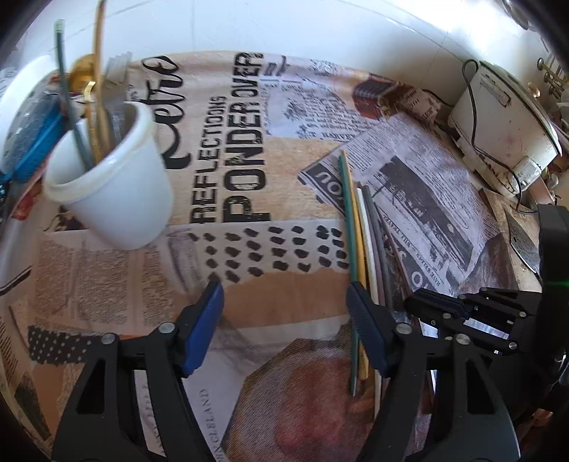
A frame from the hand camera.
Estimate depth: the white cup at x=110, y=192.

about 9.6 cm

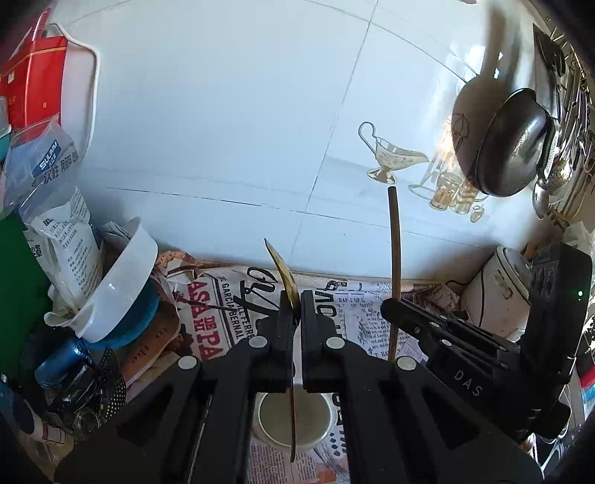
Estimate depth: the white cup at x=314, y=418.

about 20.3 cm

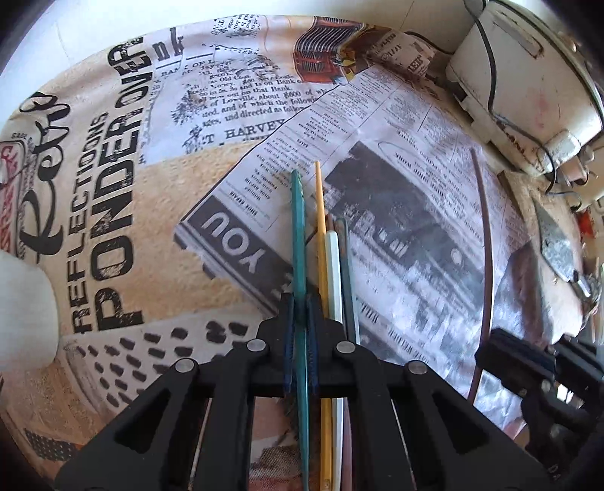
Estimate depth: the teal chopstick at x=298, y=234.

about 13.6 cm

